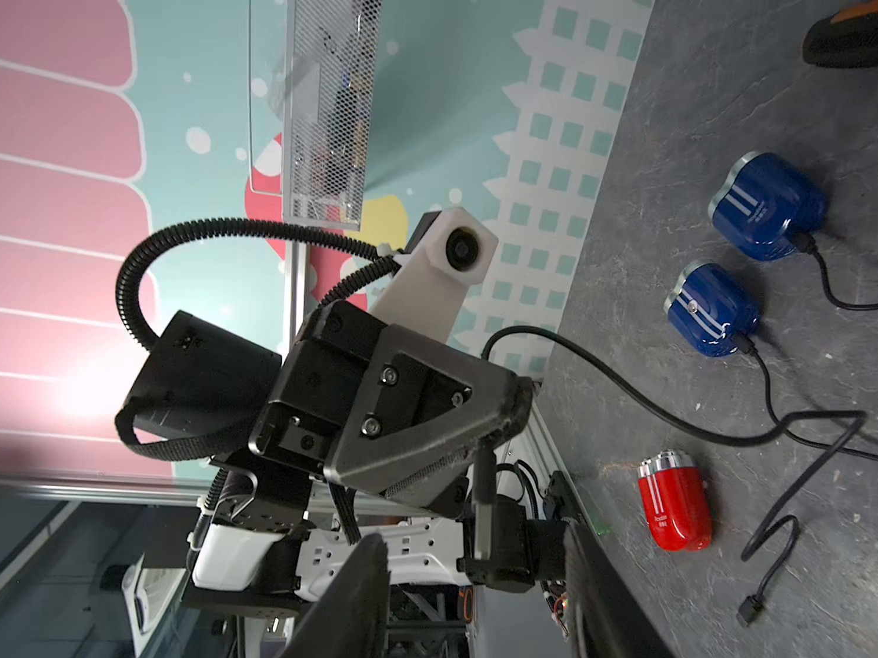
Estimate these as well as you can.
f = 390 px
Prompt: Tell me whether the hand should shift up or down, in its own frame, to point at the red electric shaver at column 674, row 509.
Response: Down

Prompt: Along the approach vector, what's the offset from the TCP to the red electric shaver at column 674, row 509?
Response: About 16.3 centimetres

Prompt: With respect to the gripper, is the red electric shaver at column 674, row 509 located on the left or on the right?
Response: Right

